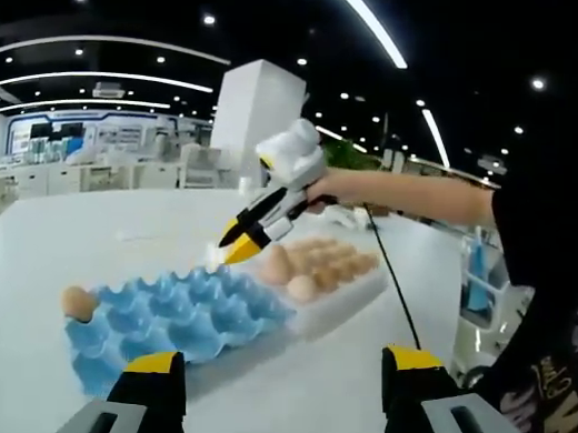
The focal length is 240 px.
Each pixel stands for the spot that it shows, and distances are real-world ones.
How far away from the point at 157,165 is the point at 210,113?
3.980m

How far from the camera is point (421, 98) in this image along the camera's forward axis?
330.6cm

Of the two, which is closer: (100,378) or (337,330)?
(100,378)

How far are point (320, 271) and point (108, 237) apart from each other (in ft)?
1.456

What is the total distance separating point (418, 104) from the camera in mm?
3566

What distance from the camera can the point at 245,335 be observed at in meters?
0.204

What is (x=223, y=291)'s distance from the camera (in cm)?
26.8

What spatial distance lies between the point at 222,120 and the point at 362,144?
3.164 metres

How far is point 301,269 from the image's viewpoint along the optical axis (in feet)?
1.140

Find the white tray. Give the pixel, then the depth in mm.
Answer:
(350, 299), 333 mm

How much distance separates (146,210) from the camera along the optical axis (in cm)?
63.2

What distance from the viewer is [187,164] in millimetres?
2844

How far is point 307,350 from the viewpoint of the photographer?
0.236 metres

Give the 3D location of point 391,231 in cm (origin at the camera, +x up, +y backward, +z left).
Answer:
(-6.0, -102.0, -47.6)

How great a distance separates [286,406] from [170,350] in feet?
0.374

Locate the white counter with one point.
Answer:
[25,259]

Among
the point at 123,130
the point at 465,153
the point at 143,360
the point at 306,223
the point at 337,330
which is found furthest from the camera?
the point at 123,130

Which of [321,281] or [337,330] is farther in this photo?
[321,281]

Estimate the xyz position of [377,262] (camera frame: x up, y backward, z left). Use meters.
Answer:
(-0.090, -0.449, -0.180)
